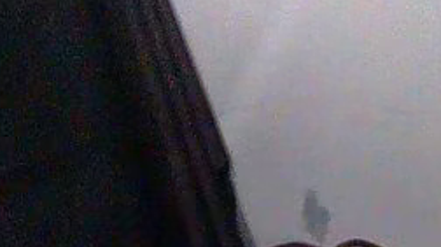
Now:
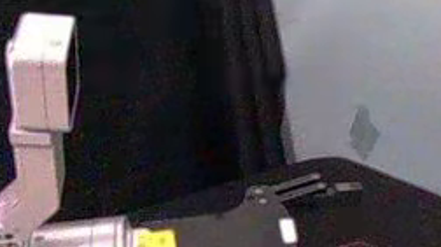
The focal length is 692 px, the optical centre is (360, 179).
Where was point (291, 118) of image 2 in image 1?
[243, 207]
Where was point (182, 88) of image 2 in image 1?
[125, 194]
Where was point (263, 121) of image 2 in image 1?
[214, 215]
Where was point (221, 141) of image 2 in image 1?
[174, 241]
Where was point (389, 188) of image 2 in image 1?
out of view
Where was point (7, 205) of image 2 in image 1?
out of view
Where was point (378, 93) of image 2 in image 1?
[321, 174]
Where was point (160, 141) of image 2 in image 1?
out of view
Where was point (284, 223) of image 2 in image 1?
out of view
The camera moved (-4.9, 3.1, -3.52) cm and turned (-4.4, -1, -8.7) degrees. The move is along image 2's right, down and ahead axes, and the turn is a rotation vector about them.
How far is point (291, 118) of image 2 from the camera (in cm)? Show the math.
Match in image 1: (243, 207)
Lens distortion: small
Corrected for the turn = (243, 207) rotated by (4.4, 1, 8.7) degrees = (256, 137)
Shift in x = 256 - 291 = -35 px
Pixels from centre = 256 - 360 = -104 px
Depth = (focal length · move right - pixels from centre · move ahead) / shift = (692 · (-4.9) - (-104) · (-3.52)) / (-35) = (-3390.8 - 366.08) / (-35) = -3756.88 / (-35) = 107.3 cm
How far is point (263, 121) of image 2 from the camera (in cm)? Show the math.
Match in image 1: (214, 215)
Lens distortion: small
Corrected for the turn = (214, 215) rotated by (4.4, 1, 8.7) degrees = (227, 140)
Shift in x = 227 - 263 = -36 px
Pixels from centre = 227 - 360 = -133 px
Depth = (focal length · move right - pixels from centre · move ahead) / shift = (692 · (-4.9) - (-133) · (-3.52)) / (-36) = (-3390.8 - 468.16) / (-36) = -3858.96 / (-36) = 107.2 cm
